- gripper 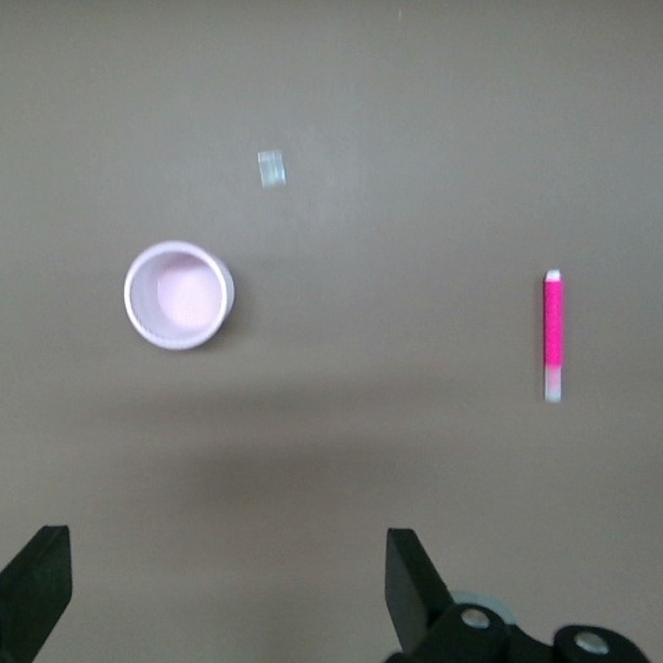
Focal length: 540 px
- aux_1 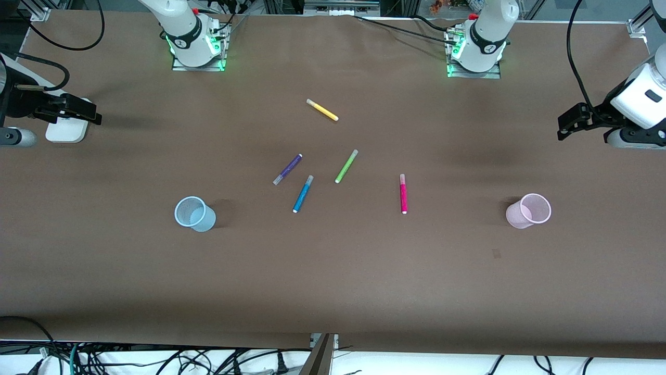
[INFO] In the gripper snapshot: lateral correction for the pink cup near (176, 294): left
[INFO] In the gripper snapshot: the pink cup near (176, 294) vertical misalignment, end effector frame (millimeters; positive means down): -72
